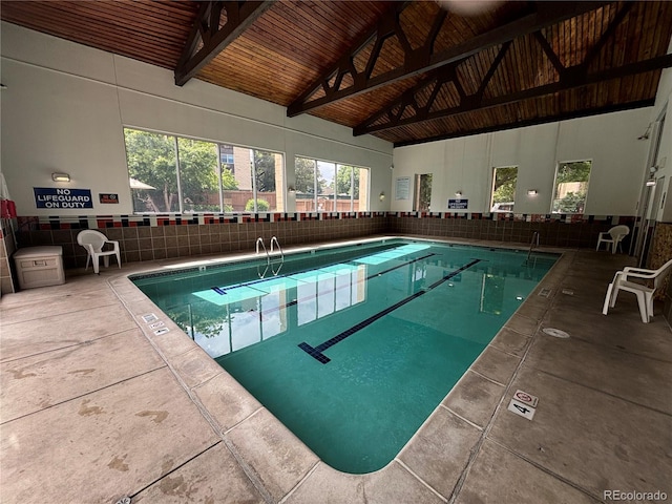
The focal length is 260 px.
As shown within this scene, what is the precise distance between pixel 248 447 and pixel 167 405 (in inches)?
22.8

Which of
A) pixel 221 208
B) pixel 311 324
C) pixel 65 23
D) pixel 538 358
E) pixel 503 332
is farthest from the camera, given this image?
pixel 221 208

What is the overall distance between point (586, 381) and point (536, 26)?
4.08m

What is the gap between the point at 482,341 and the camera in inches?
103

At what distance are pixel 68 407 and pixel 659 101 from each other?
30.2 feet

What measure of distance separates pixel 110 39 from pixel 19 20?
94cm

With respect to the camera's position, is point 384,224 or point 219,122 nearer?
point 219,122

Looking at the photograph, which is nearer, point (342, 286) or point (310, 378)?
point (310, 378)

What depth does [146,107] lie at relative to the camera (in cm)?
458

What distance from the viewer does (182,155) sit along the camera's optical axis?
5.09m

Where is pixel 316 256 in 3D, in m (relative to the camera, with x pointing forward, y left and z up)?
(6.36, 0.47, -0.11)

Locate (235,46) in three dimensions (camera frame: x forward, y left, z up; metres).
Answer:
(4.46, 1.69, 3.46)

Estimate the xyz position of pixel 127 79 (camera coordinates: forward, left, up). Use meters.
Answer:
(4.36, 3.44, 2.85)

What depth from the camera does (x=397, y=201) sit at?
1002 cm

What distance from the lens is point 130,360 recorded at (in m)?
1.83

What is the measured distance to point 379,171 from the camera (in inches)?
372

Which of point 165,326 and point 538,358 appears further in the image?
point 165,326

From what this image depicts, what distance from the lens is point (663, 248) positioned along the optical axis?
3.04 metres

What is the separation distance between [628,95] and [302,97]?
7.10 m

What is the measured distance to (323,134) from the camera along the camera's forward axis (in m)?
7.44

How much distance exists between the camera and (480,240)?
26.6 ft

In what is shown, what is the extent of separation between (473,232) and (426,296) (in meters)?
5.68

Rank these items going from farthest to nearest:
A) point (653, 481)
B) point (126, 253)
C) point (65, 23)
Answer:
point (126, 253)
point (65, 23)
point (653, 481)
